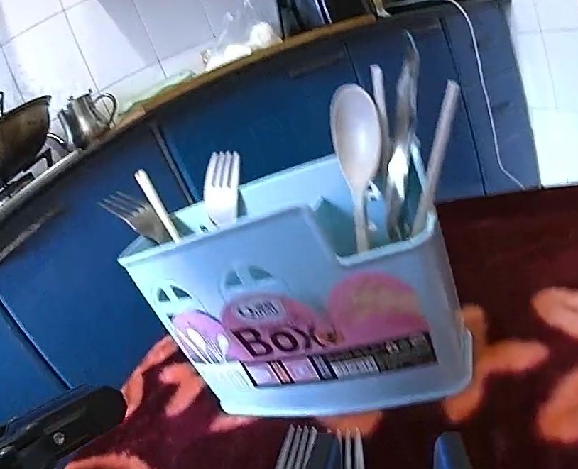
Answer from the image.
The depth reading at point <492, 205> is 0.417 m.
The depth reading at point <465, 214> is 0.422 m.
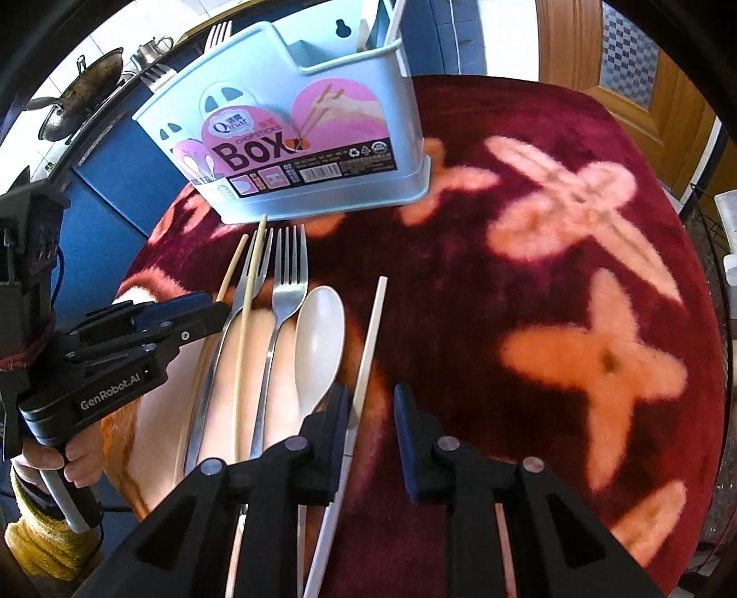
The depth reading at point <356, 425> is 0.118 m.
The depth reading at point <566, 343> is 0.106 m.
